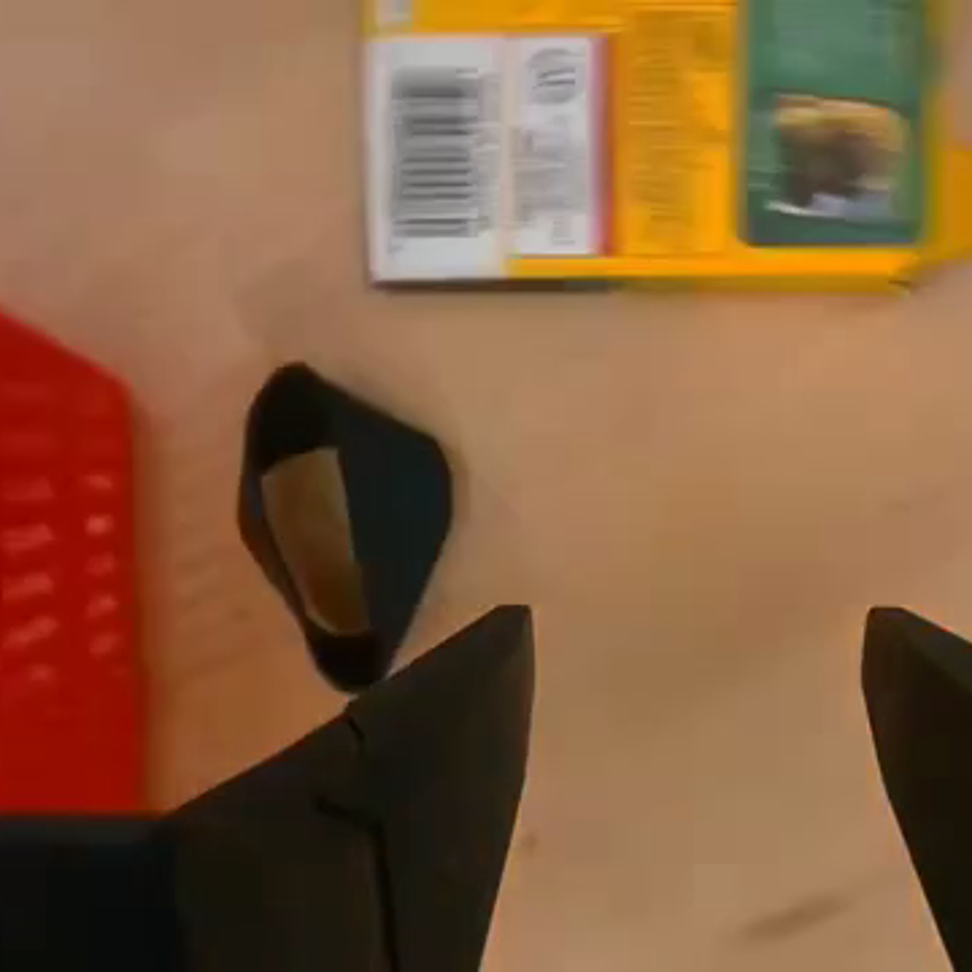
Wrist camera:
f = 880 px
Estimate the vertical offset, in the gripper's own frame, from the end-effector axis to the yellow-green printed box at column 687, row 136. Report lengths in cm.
up 6.2
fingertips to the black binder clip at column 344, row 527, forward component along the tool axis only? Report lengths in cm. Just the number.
5.5
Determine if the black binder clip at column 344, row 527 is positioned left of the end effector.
Yes.
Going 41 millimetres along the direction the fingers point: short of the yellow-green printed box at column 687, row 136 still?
Yes.
